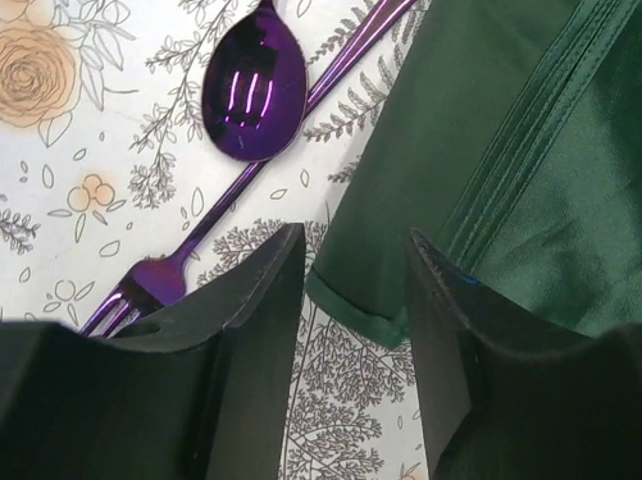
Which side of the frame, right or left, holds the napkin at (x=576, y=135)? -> right
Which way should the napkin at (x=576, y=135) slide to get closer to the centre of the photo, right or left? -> left
